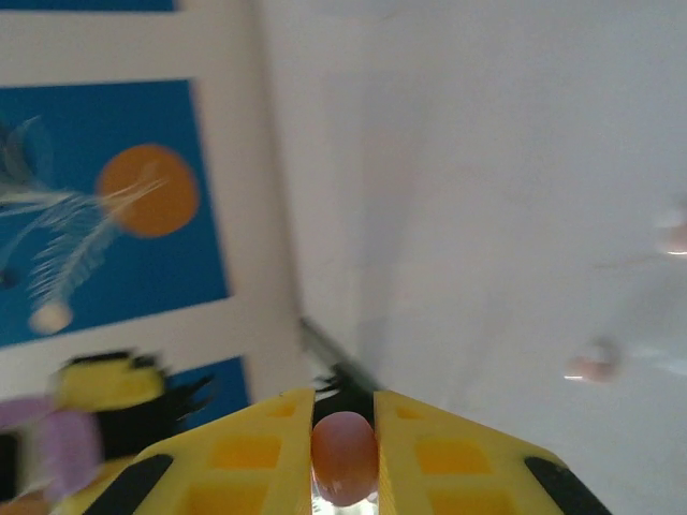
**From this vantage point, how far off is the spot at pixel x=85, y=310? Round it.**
Close to 29 inches.

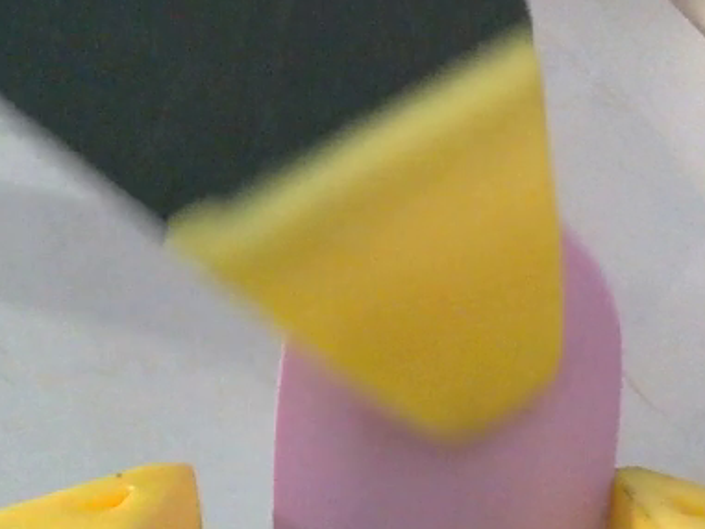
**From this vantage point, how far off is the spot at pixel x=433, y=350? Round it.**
Close to 3 inches.

